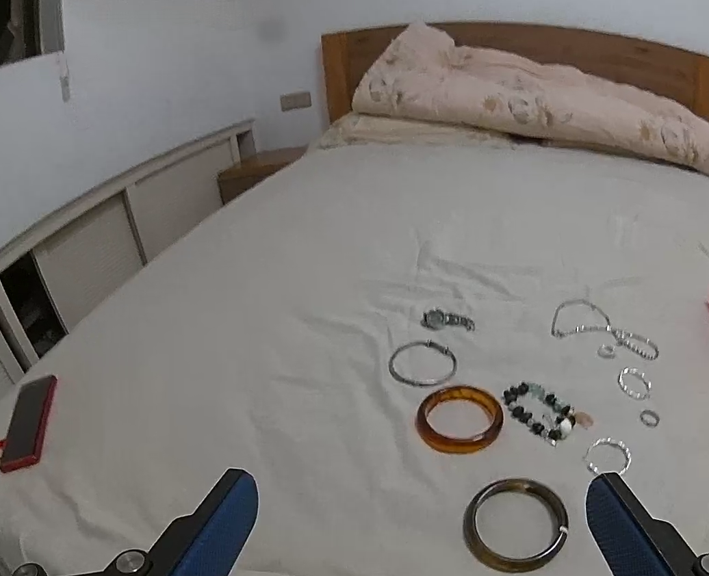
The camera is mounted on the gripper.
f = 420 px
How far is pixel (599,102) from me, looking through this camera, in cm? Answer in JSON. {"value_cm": 122.6}
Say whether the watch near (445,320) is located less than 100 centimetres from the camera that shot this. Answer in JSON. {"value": true}
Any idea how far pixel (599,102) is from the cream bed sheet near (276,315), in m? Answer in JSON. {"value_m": 1.370}
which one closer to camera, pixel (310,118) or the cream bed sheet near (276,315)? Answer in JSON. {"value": "cream bed sheet near (276,315)"}
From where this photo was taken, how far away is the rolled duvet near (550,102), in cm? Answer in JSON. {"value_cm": 125.6}
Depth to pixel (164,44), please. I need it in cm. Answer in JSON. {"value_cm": 137.5}
